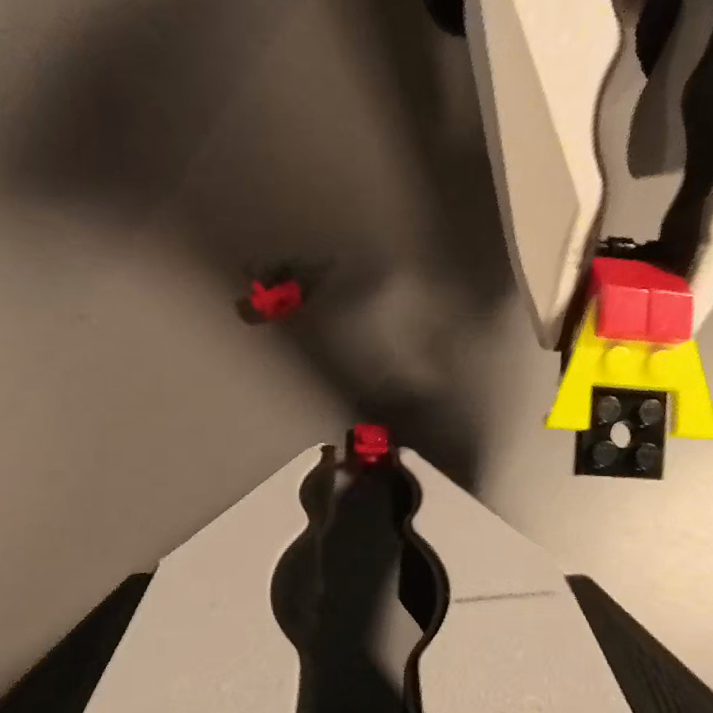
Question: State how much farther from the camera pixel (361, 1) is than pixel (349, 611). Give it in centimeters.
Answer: Approximately 10.0 cm

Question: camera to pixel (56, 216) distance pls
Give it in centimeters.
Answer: Approximately 18.7 cm

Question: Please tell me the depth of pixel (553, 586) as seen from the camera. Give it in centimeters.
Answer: Approximately 8.8 cm

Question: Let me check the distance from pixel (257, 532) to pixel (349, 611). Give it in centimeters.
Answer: Approximately 4.6 cm

